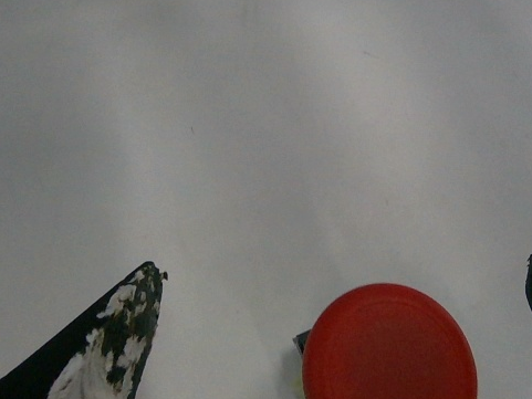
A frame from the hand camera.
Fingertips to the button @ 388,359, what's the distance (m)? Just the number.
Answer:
0.019
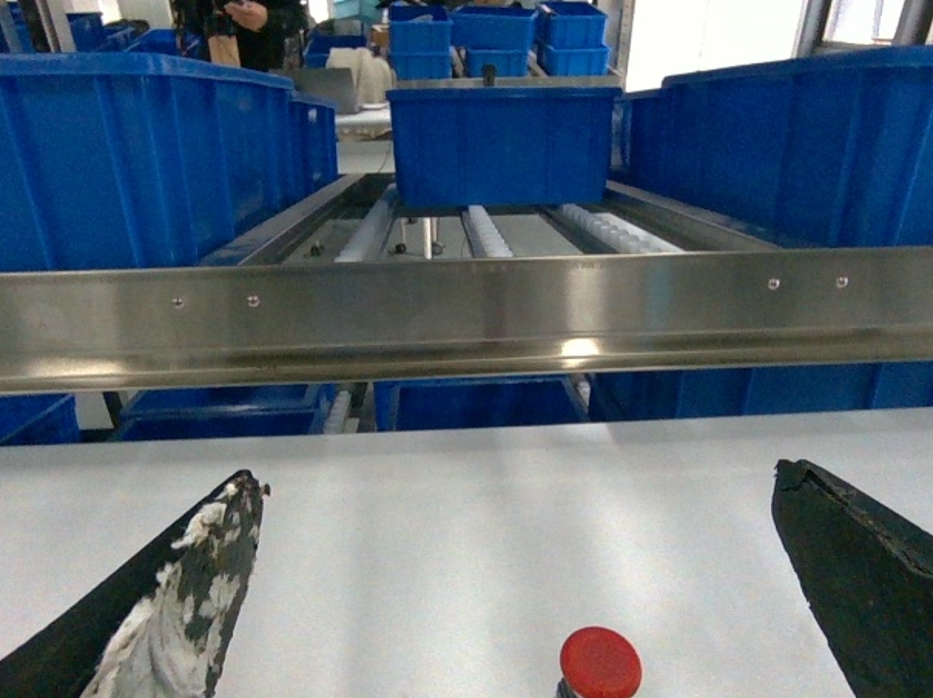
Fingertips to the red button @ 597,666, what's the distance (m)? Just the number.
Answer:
0.231
